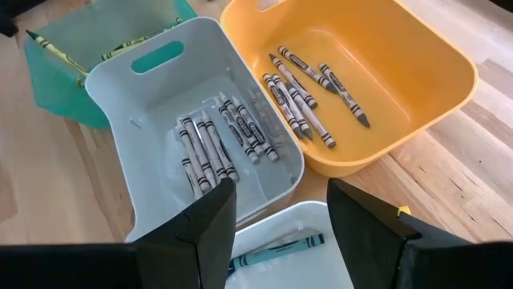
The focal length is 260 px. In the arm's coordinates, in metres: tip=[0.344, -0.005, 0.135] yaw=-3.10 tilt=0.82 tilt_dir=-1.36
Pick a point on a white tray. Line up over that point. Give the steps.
White tray: pixel (276, 229)
Spot straight below the gripper: (299, 224)
Offset right in the image: about -0.017 m
Offset up in the image: about -0.002 m
Image right, in the arm's axes = (cos(yaw), sin(yaw)) = (cos(-3.10), sin(-3.10)) = (-0.999, -0.042)
Image up, in the arm's axes = (-sin(yaw), cos(yaw)) = (0.042, -0.999)
Move = offset right * image right + offset up * image up = -0.017 * (-0.999, -0.042) + (-0.002) * (0.042, -0.999) = (0.017, 0.003) m
Target = tip + move = (0.344, -0.005) + (0.017, 0.003) = (0.361, -0.002) m
Distance to move = sqrt(0.017^2 + 0.003^2) = 0.017 m
Lined up before the move (within 0.02 m)? 0.017 < 0.02, so yes
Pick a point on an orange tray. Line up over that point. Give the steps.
Orange tray: pixel (449, 89)
Spot straight below the gripper: (299, 224)
Offset right in the image: about 0.127 m
Offset up in the image: about 0.100 m
Image right, in the arm's axes = (cos(yaw), sin(yaw)) = (cos(-3.10), sin(-3.10)) = (-0.999, -0.042)
Image up, in the arm's axes = (-sin(yaw), cos(yaw)) = (0.042, -0.999)
Move = offset right * image right + offset up * image up = 0.127 * (-0.999, -0.042) + 0.100 * (0.042, -0.999) = (-0.123, -0.105) m
Target = tip + move = (0.344, -0.005) + (-0.123, -0.105) = (0.221, -0.110) m
Distance to move = sqrt((-0.123)^2 + (-0.105)^2) = 0.162 m
Lined up before the move (within 0.02 m)? 0.162 >= 0.02, so no
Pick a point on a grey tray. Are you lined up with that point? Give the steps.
Grey tray: pixel (113, 96)
Spot straight below the gripper: (299, 224)
Offset right in the image: about -0.178 m
Offset up in the image: about 0.126 m
Image right, in the arm's axes = (cos(yaw), sin(yaw)) = (cos(-3.10), sin(-3.10)) = (-0.999, -0.042)
Image up, in the arm's axes = (-sin(yaw), cos(yaw)) = (0.042, -0.999)
Move = offset right * image right + offset up * image up = -0.178 * (-0.999, -0.042) + 0.126 * (0.042, -0.999) = (0.183, -0.118) m
Target = tip + move = (0.344, -0.005) + (0.183, -0.118) = (0.527, -0.123) m
Distance to move = sqrt(0.183^2 + (-0.118)^2) = 0.218 m
Lined up (within 0.02 m)? 0.218 >= 0.02, so no
